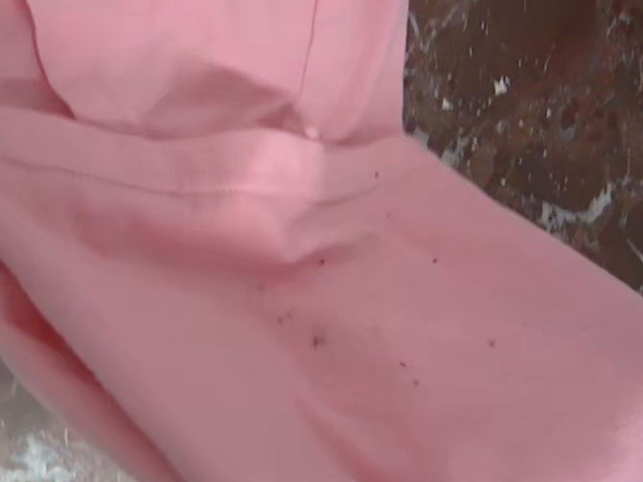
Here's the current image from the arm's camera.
(1) depth from camera for point (426, 10)
I need it in m. A rough figure will do. Reply in plain English.
Solution: 0.36 metres, roughly.
(2) Could you check which is nearer to the camera, point (532, 100) or point (196, 52)? Reply in plain English.
Solution: Point (196, 52) is the nearer one.
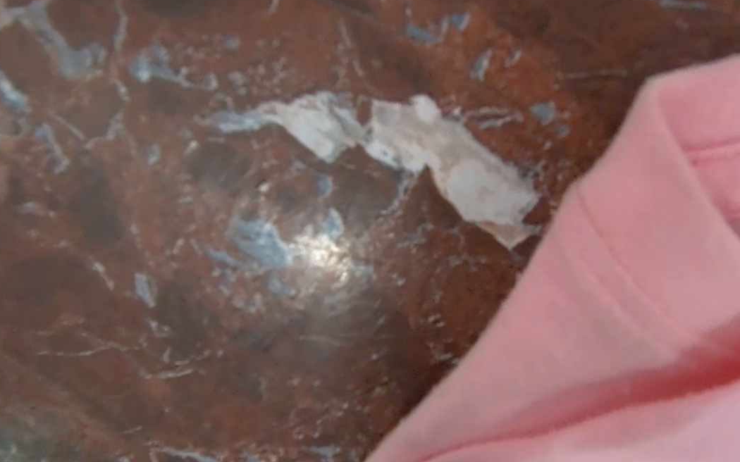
(3) depth from camera for point (31, 325)
I need it in m. A rough figure will do. Reply in plain English.
Solution: 0.11 metres, roughly.
(4) Could you check which is nearer to the camera, point (161, 3) or point (158, 340)? Reply in plain English.
Solution: Point (161, 3) is the nearer one.
